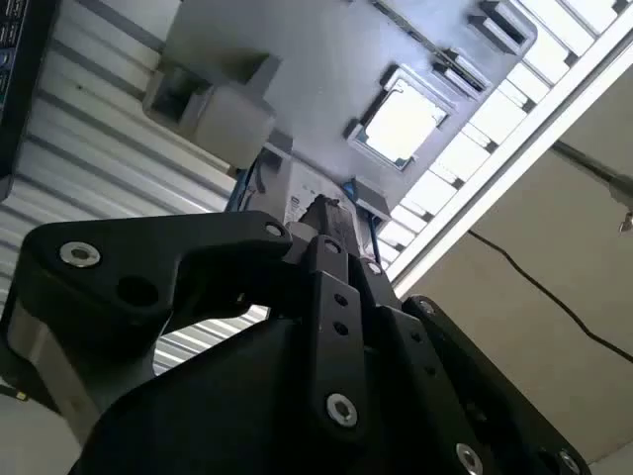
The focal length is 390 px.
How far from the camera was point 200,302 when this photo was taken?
100 mm

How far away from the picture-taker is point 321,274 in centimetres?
10.0

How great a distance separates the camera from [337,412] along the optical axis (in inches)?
2.53

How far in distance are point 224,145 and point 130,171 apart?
0.669ft

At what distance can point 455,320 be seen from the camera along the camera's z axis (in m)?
1.583

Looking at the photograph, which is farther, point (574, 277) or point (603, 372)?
point (603, 372)

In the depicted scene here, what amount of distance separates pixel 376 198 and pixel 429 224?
6.9 cm

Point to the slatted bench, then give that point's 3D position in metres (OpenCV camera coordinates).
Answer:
(90, 148), at (-0.188, -0.072, 0.325)

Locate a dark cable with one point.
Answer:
(536,285)

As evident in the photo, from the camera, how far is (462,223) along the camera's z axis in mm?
360

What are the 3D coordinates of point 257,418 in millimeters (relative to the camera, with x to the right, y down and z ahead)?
(-10, 31, 65)

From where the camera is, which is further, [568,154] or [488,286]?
[488,286]

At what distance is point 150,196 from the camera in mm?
348

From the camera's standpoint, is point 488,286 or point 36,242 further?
point 488,286

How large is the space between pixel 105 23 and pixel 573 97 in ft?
1.162

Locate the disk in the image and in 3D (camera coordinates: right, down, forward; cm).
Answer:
[302,193], at (-0.9, -2.9, 27.3)

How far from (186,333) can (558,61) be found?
0.432 m

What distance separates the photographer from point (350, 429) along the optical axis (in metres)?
0.062

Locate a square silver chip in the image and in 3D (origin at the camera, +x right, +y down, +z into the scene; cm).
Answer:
(401,123), at (6.5, -8.4, 29.4)

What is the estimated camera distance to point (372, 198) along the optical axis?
1.060ft

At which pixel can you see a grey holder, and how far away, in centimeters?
(326, 59), 28.1 centimeters

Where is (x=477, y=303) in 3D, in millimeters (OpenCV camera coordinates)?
(637, 266, 1532)
